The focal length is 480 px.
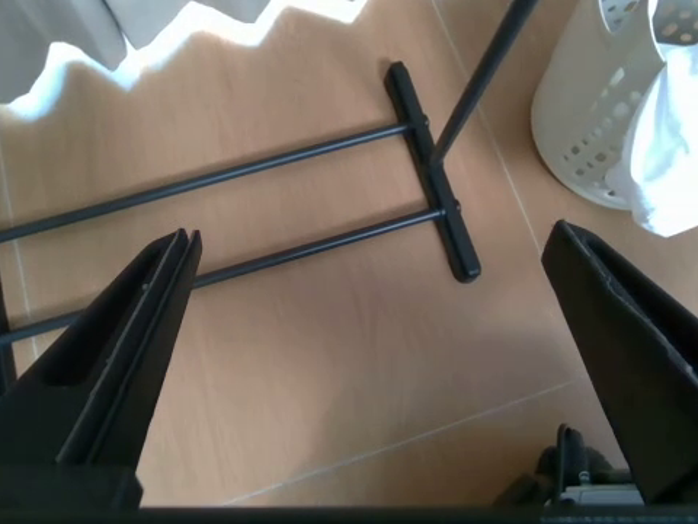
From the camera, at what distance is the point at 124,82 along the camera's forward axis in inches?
33.27

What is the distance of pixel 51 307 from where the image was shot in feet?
2.47

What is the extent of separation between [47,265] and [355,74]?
2.052ft

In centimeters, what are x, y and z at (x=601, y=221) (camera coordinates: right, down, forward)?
(43.9, -7.0, 84.2)

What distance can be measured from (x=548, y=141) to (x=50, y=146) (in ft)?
2.79

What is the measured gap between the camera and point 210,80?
2.815ft

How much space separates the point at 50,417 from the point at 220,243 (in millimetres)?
687

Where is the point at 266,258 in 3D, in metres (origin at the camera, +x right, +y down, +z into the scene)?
(-0.135, -0.007, 0.780)

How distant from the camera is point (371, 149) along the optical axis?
848 mm

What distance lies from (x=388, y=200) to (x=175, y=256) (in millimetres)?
656

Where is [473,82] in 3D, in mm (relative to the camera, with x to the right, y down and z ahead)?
(148, -215, 573)

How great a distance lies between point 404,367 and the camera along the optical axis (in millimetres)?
766

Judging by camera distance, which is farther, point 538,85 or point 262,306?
point 538,85

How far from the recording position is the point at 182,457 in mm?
717

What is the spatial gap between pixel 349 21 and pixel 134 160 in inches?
18.68

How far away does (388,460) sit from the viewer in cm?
73.4

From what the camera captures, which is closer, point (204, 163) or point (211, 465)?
point (211, 465)

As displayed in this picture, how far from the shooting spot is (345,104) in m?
0.86

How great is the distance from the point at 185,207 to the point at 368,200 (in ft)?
1.02

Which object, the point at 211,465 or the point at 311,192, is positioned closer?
the point at 211,465

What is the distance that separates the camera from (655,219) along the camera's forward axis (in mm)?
556
